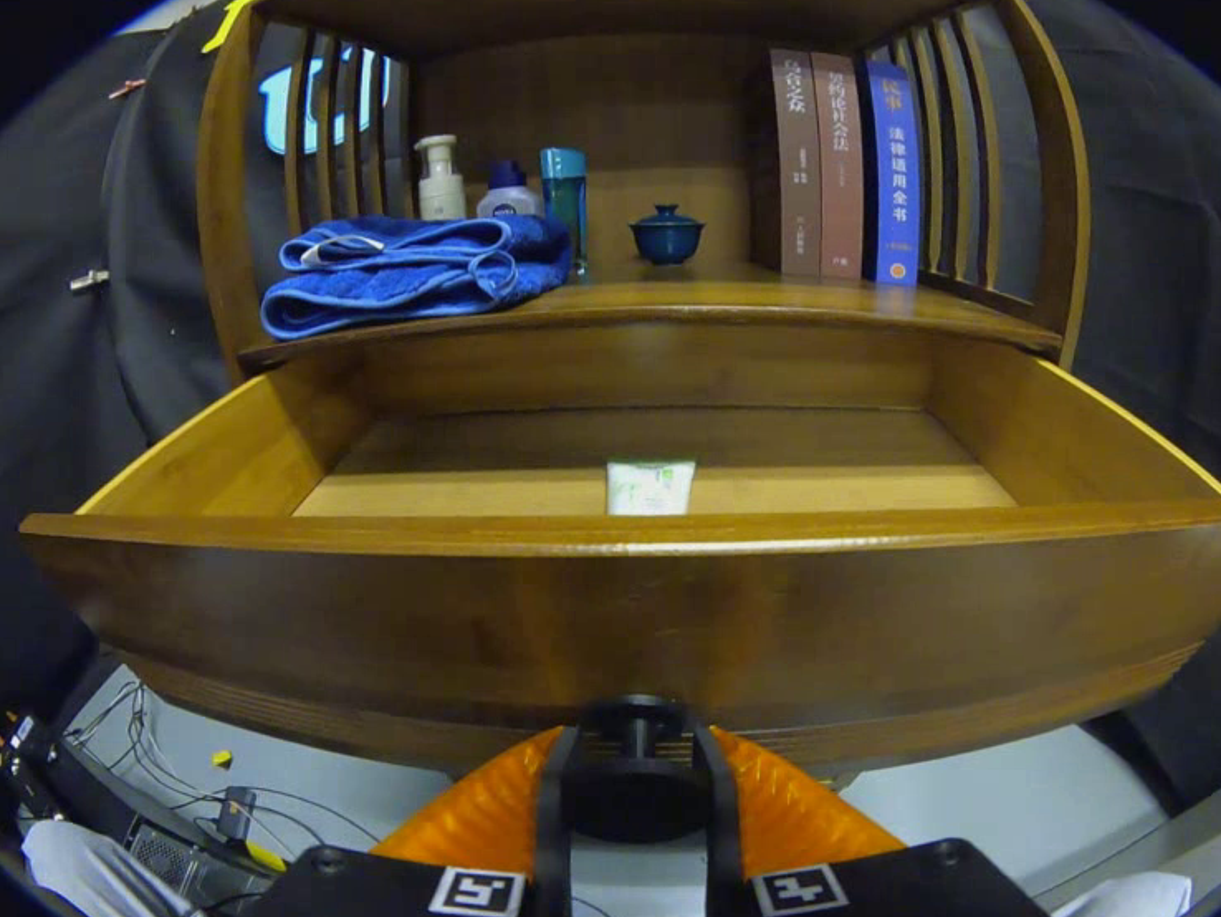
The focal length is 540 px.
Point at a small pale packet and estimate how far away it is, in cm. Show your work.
Location: (649, 487)
Edge pixels: (608, 489), (691, 488)
Span in pixels = sqrt((691 - 608)^2 + (489 - 488)^2) = 83 px
Real span ≈ 4.9 cm
Distance = focal length * real span / span in pixels = 540 * 4.9 / 83 = 31.9 cm
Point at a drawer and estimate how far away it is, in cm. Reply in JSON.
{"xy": [647, 608], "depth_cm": 12.1}
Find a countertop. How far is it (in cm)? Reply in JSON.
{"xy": [695, 298], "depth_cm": 28.5}
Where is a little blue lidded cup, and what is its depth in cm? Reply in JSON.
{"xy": [667, 234], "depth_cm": 43.5}
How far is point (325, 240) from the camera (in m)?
0.272
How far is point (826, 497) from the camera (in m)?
0.316
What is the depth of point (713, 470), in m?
0.344
